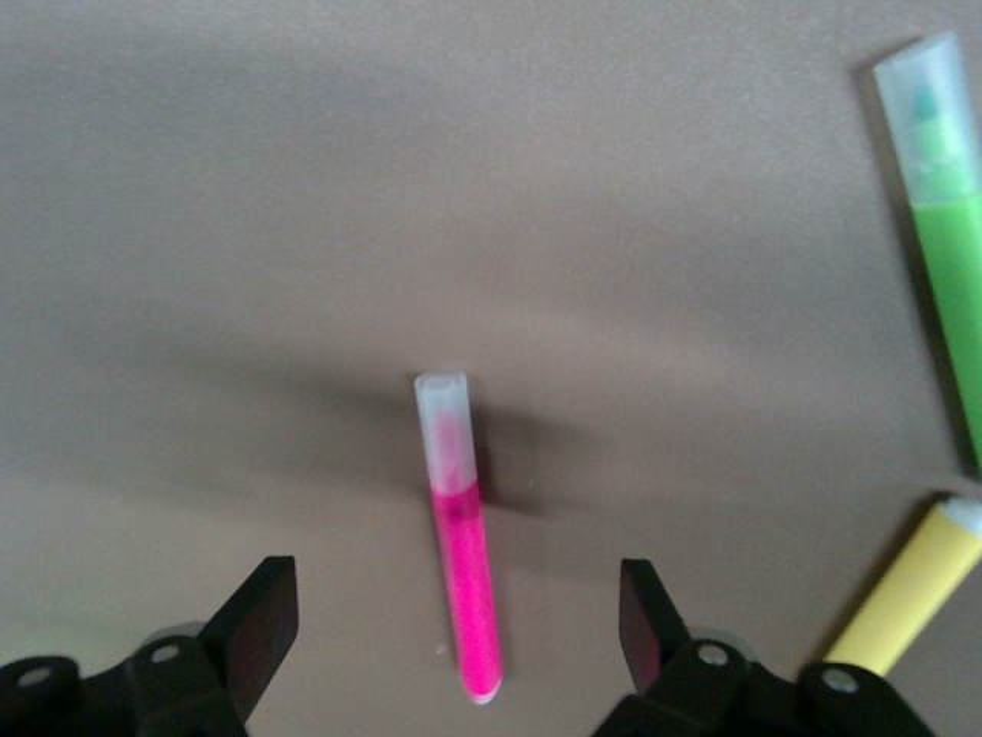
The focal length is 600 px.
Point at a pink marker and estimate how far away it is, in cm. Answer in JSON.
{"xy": [441, 392], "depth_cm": 17.8}
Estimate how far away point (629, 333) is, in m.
0.170
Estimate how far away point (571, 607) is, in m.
0.214
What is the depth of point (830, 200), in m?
0.150
